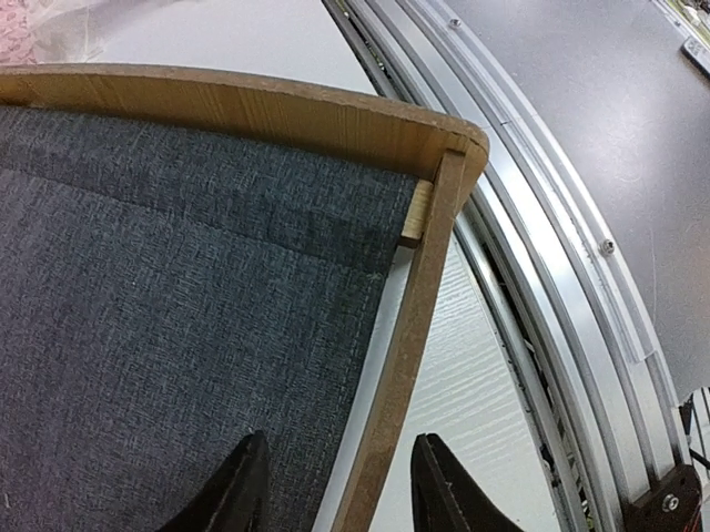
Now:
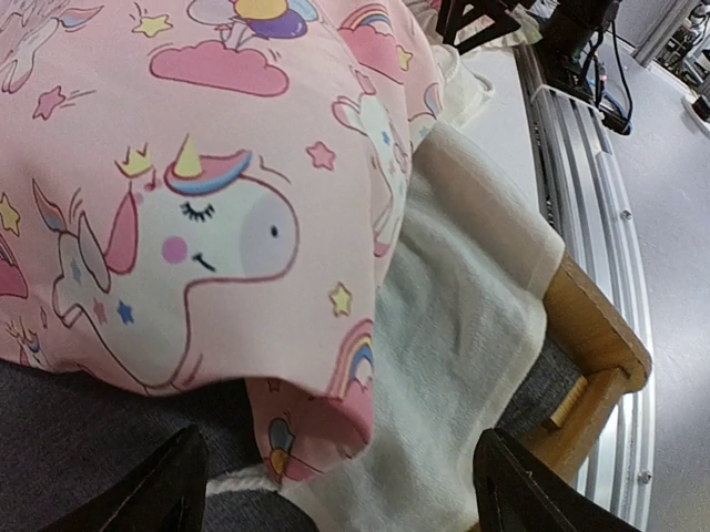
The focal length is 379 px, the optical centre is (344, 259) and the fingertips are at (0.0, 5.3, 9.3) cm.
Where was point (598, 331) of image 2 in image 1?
[396, 131]
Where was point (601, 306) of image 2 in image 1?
[373, 106]
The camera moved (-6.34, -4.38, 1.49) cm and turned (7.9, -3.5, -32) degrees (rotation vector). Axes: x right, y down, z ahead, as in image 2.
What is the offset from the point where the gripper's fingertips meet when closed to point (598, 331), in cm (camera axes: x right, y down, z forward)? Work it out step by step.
Same point in image 1: (396, 131)
Lens distortion: too large to triangulate
Estimated depth ≈ 14.2 cm
Right of the camera ≈ 11.5 cm
Down from the camera ≈ 3.3 cm
From the fingertips = (right, down, depth) − fingertips = (11.5, 3.3, 14.2) − (0.0, 5.3, 9.3) = (11.5, -2.0, 4.9) cm
Is that point where the fingertips would close? no
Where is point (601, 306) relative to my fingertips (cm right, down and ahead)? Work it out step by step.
Same point in image 1: (373, 106)
Lens distortion: too large to triangulate
Estimated depth ≈ 13.9 cm
Right of the camera ≈ 11.3 cm
Down from the camera ≈ 2.1 cm
From the fingertips = (right, down, depth) − fingertips = (11.3, 2.1, 13.9) − (0.0, 5.3, 9.3) = (11.3, -3.2, 4.6) cm
Is that point where the fingertips would close? no
